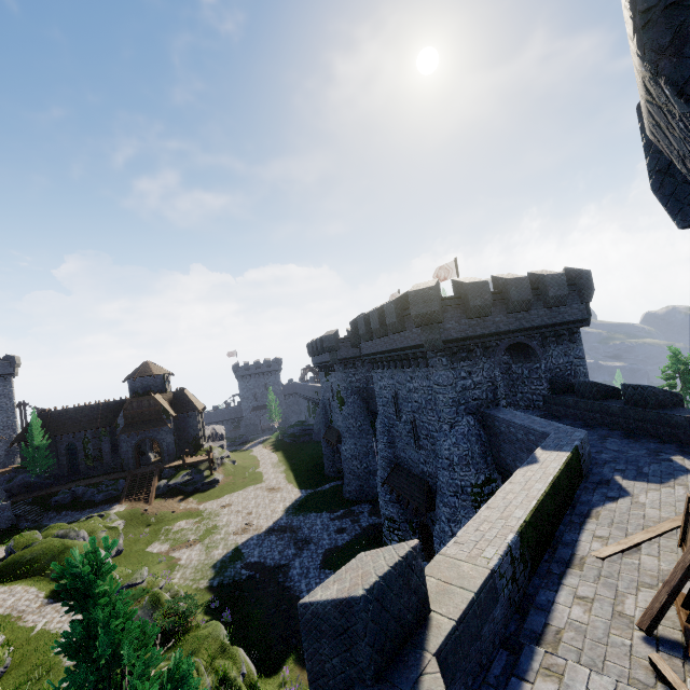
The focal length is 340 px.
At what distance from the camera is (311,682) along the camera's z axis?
15.0 ft

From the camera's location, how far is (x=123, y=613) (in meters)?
6.46

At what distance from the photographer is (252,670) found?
50.1ft

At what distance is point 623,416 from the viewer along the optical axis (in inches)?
556

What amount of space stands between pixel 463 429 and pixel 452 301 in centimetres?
645

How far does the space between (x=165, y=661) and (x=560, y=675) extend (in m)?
18.0

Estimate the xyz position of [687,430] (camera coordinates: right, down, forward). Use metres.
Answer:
(11.53, 2.89, 11.62)

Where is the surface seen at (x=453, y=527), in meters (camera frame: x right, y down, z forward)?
(5.31, 8.96, 16.92)

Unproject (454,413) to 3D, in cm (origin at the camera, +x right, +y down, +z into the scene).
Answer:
(556, 348, 1753)

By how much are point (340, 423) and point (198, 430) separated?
76.9 ft

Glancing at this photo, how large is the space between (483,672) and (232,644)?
19075 millimetres

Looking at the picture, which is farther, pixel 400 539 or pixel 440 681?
pixel 400 539

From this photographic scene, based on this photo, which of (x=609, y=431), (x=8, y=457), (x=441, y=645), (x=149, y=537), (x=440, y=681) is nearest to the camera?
(x=440, y=681)

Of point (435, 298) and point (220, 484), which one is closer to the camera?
point (435, 298)

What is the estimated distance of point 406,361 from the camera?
20469 millimetres

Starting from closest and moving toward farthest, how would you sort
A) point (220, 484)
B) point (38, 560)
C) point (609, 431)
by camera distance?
point (609, 431), point (38, 560), point (220, 484)

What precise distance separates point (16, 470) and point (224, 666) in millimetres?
43505

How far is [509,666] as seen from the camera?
495 cm

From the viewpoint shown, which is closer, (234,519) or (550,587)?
(550,587)

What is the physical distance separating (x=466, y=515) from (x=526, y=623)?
11.9 m

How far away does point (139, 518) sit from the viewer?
35469 millimetres

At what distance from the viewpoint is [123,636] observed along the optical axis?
634cm

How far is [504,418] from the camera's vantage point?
51.4 ft
